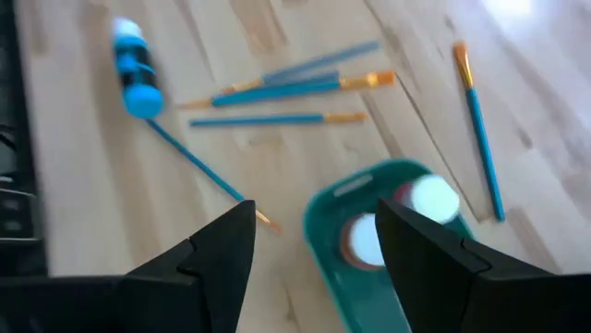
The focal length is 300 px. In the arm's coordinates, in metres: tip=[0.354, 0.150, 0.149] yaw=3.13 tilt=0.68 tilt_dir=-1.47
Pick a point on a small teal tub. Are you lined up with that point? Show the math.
Small teal tub: pixel (333, 215)
Where the gripper would land if lowered straight down: (323, 241)
Offset right in the picture ≈ 0.010 m
Offset up in the picture ≈ 0.022 m
Picture right, in the arm's axes = (cos(yaw), sin(yaw)) = (cos(3.13), sin(3.13)) = (-1.000, 0.012)
Picture up, in the arm's axes = (-sin(yaw), cos(yaw)) = (-0.012, -1.000)
Move = offset right × picture right + offset up × picture up = 0.010 × (-1.000, 0.012) + 0.022 × (-0.012, -1.000) = (-0.010, -0.022) m
New position = tip + move = (0.354, 0.150) + (-0.010, -0.022) = (0.344, 0.128) m
Length of the move = √((-0.010)² + (-0.022)²) = 0.024 m
Lined up (within 0.02 m)? 0.024 ≥ 0.02, so no
